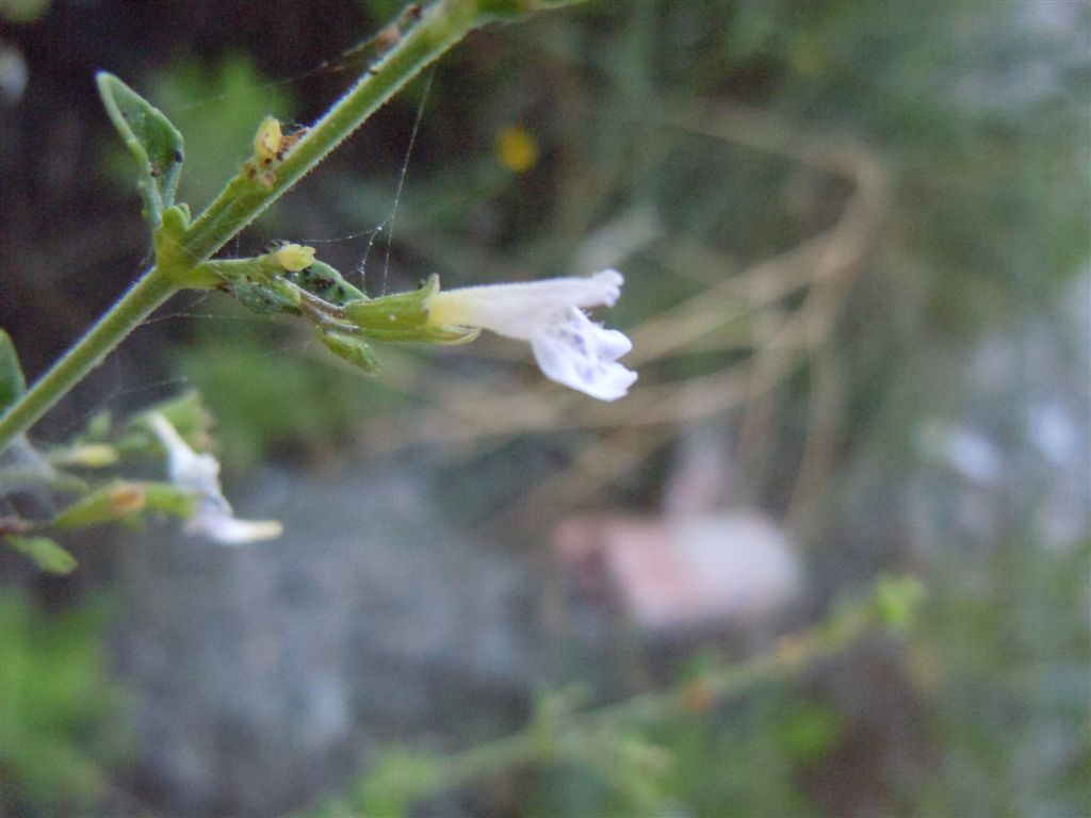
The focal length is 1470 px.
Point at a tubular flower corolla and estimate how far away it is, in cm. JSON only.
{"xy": [549, 326], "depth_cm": 7.9}
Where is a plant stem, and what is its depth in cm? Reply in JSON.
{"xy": [652, 703], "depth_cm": 13.2}
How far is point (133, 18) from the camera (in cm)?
14.6
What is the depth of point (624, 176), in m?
0.193
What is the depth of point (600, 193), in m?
0.191
